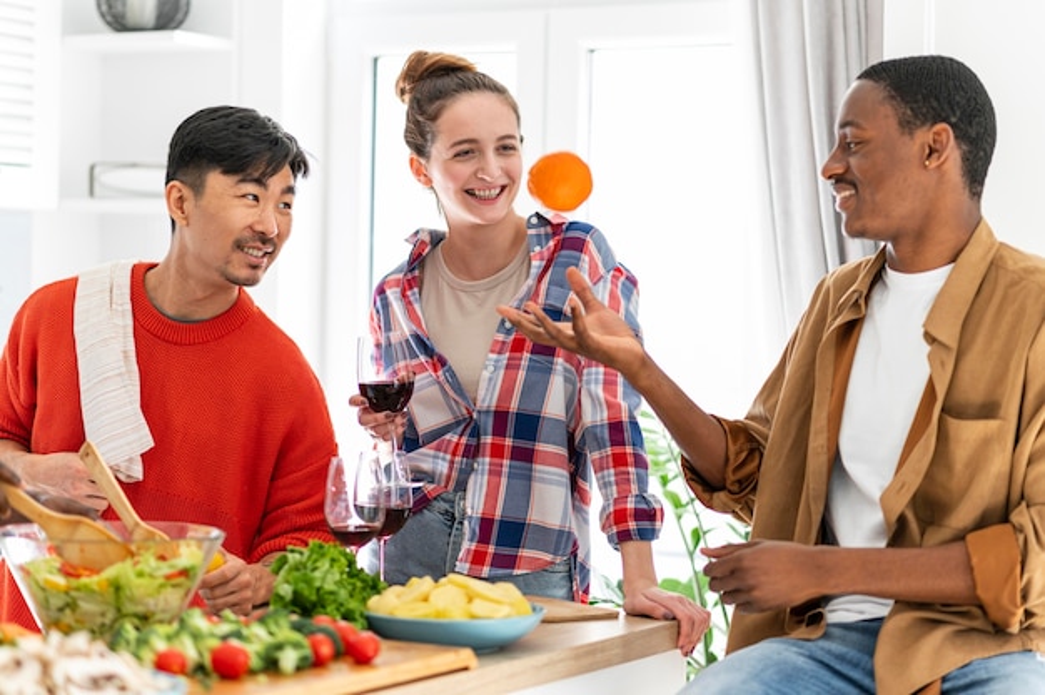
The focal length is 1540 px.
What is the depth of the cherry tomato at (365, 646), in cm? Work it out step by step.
Edge pixels: (345, 648), (380, 648)
Physical span ≈ 4.5 cm
Apparent span = 380 − 345 = 35 px
Depth = focal length × physical span / apparent span = 1540 × 4.5 / 35 = 198.0 cm
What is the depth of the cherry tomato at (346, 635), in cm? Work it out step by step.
Edge pixels: (355, 627), (343, 651)
Physical span ≈ 3.5 cm
Apparent span = √((355 − 343)² + (651 − 627)²) = 27 px
Depth = focal length × physical span / apparent span = 1540 × 3.5 / 27 = 199.6 cm
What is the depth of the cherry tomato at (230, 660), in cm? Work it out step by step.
Edge pixels: (209, 659), (250, 659)
Physical span ≈ 4.9 cm
Apparent span = 250 − 209 = 41 px
Depth = focal length × physical span / apparent span = 1540 × 4.9 / 41 = 184.0 cm
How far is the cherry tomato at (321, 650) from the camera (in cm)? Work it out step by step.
Edge pixels: (320, 632), (320, 667)
Physical span ≈ 4.3 cm
Apparent span = 667 − 632 = 35 px
Depth = focal length × physical span / apparent span = 1540 × 4.3 / 35 = 189.2 cm
